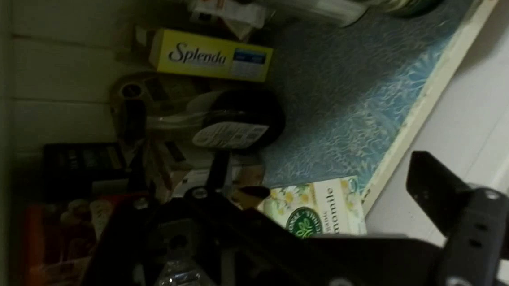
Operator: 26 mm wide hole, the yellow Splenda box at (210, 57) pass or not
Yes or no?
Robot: No.
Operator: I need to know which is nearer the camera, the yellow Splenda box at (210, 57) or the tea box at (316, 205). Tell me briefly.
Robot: Going with the tea box.
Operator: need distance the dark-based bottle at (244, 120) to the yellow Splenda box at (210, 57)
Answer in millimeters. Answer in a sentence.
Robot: The distance is about 85 mm.
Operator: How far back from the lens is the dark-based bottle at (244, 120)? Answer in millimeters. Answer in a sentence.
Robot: It's about 371 mm away.
